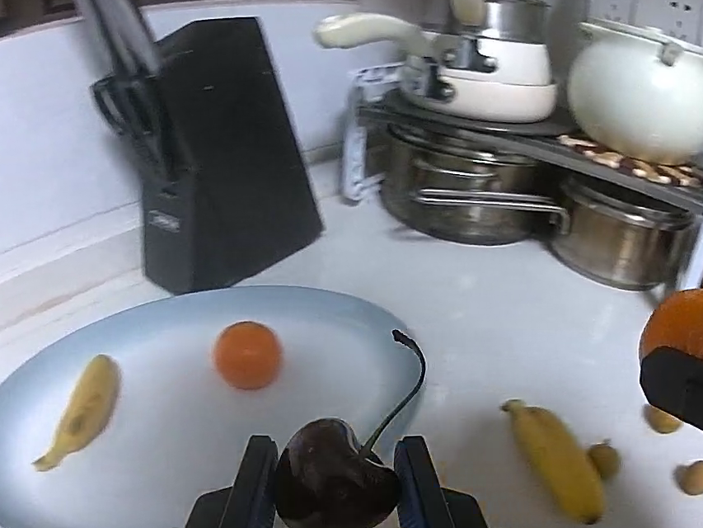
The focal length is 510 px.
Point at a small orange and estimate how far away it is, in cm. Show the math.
Pixel: (247, 355)
Opposite edges: (212, 356), (283, 356)
Apparent span = 283 - 212 = 71 px
True span ≈ 4.7 cm
Distance from the camera = focal length × true span / apparent span = 510 × 4.7 / 71 = 33.8 cm
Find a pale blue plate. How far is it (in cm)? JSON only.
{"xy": [169, 504], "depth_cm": 25.9}
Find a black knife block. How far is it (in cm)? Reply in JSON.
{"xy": [222, 157], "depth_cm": 38.3}
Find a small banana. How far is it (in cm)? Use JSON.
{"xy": [82, 410], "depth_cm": 28.1}
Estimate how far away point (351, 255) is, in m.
0.508
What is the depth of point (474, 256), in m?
0.516
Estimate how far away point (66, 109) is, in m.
0.369
